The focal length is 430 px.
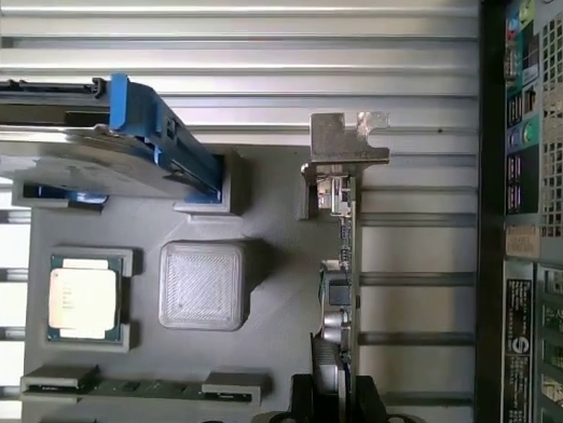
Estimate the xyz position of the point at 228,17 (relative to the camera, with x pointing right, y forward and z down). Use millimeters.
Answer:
(-36, 292, -131)

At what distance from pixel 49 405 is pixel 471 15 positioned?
1.237ft

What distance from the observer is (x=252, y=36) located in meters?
0.290

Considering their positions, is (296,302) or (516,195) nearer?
(516,195)

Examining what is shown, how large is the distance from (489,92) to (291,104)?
0.409 ft

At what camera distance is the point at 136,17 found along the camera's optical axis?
0.297m

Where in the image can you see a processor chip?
(81,295)

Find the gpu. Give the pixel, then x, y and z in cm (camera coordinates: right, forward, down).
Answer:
[340, 284], at (1.9, 13.4, 2.3)

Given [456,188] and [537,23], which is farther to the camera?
[456,188]

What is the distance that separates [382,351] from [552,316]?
0.102 m

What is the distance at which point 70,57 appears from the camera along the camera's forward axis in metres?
0.299

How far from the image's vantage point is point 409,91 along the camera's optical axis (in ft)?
0.920

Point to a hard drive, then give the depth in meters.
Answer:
(64, 145), 0.137 meters

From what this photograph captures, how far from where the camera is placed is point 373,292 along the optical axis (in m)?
0.273

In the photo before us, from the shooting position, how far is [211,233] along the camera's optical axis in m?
0.277

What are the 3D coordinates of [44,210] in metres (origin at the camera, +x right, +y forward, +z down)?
(-0.156, 0.285, 0.000)

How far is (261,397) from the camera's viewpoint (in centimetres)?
26.8

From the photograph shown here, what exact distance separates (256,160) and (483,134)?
14.4 centimetres

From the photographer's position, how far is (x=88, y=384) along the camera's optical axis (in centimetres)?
26.1

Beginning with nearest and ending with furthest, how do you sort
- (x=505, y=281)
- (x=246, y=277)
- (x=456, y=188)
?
(x=246, y=277), (x=505, y=281), (x=456, y=188)
